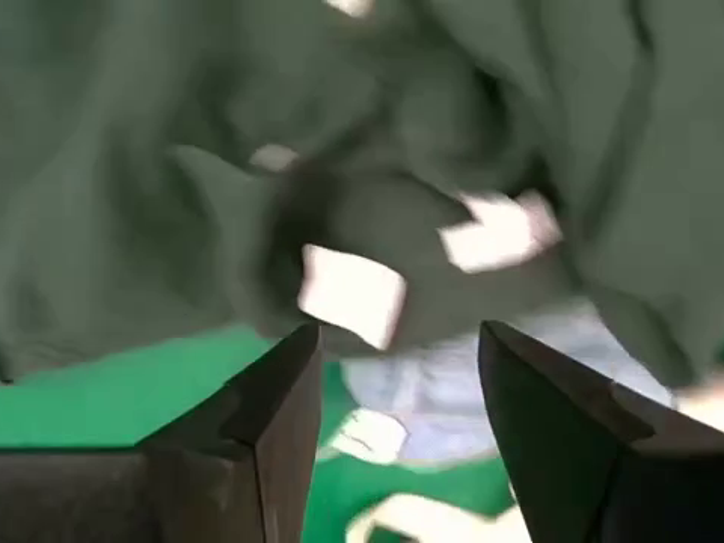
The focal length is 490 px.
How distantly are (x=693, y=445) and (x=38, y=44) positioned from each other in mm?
282

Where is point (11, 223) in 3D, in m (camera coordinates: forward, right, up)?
(0.246, -0.181, 0.024)

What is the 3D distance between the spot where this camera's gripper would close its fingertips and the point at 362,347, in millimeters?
119

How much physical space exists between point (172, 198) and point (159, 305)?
57mm

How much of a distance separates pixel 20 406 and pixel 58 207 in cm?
12.7

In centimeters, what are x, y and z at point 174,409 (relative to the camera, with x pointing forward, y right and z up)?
(29.3, -11.4, -8.3)

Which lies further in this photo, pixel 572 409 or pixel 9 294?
pixel 9 294

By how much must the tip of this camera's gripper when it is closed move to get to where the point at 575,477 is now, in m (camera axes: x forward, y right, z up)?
(-0.039, 0.023, -0.011)

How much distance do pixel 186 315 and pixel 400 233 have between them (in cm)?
12.7

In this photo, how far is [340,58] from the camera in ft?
0.685

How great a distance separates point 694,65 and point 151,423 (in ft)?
1.038

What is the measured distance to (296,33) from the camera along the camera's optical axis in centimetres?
21.0

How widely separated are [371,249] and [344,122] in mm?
56

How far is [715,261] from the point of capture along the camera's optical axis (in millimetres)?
190

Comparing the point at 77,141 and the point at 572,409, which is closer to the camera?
the point at 572,409

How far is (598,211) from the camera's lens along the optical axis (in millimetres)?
187

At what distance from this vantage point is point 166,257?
0.250 meters

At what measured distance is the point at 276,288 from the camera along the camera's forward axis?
225mm

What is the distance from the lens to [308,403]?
0.306 ft

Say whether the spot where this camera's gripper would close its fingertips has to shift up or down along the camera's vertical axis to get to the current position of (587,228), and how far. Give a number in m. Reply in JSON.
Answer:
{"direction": "up", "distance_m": 0.035}

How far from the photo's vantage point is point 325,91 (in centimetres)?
21.5

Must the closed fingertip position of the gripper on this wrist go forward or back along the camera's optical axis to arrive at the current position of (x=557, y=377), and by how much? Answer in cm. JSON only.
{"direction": "back", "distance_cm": 3.1}

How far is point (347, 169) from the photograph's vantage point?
219 mm

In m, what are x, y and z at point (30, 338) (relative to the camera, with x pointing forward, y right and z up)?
(0.259, -0.179, -0.036)
